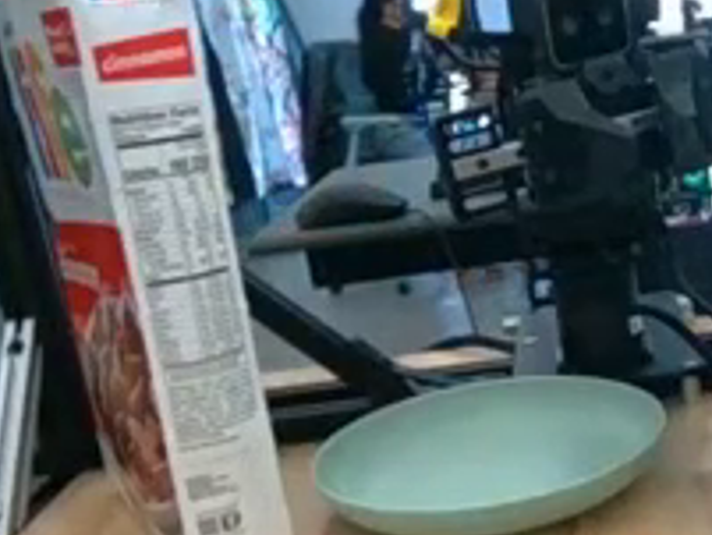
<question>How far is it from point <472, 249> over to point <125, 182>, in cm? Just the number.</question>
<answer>23.3</answer>
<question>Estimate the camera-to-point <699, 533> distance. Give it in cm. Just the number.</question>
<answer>53.1</answer>
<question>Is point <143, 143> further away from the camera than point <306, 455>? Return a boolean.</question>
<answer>false</answer>
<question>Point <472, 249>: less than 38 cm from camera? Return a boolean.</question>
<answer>false</answer>
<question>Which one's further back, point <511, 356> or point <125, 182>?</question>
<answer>point <511, 356></answer>
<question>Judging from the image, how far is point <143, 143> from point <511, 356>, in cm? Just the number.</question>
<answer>37.6</answer>
